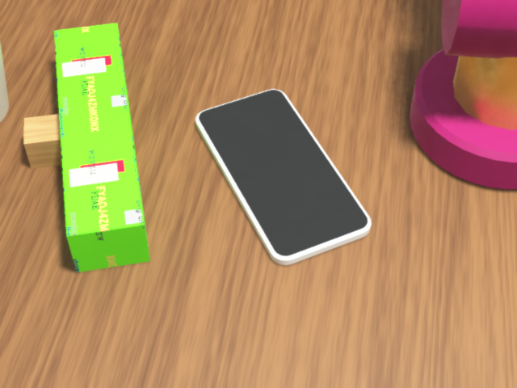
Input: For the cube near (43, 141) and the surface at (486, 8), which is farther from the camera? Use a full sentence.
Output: Of the cube near (43, 141) and the surface at (486, 8), the one with the larger depth is the cube near (43, 141).
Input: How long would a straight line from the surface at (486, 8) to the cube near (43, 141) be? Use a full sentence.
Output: As the crow flies, the surface at (486, 8) to the cube near (43, 141) is 0.302 meters.
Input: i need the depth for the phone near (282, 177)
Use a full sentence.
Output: From the lens, the phone near (282, 177) is about 0.595 meters away.
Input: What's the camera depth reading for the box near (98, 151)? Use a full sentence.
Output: The distance from the camera to the box near (98, 151) is 0.568 meters.
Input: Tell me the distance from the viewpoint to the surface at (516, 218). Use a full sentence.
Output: Looking through the camera, the surface at (516, 218) is about 0.582 meters away.
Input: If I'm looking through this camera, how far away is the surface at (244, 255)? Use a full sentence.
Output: The surface at (244, 255) appears at a camera distance of 0.563 meters.
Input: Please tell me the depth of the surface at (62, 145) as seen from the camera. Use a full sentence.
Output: The estimated depth of the surface at (62, 145) from the camera is 0.572 meters.
